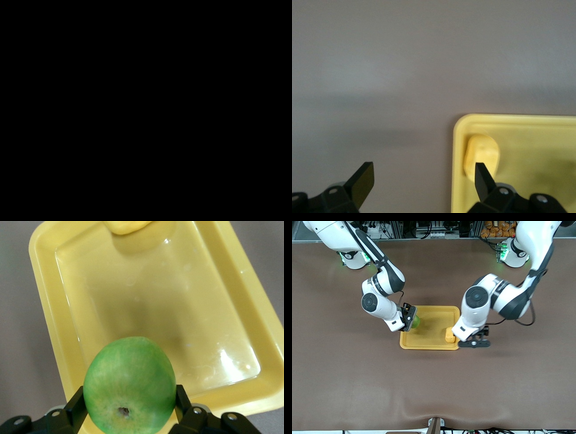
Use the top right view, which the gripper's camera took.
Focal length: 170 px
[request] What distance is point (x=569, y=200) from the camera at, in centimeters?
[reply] Around 34.5 centimeters
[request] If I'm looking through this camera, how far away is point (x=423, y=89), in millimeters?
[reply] Around 348 millimeters
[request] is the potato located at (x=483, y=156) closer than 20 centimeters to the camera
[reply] Nope
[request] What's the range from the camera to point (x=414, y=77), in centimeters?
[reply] Around 34.8 centimeters
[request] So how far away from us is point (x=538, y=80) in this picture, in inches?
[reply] Around 12.8 inches
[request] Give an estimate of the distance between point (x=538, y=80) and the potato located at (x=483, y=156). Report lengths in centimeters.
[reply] Around 17.7 centimeters
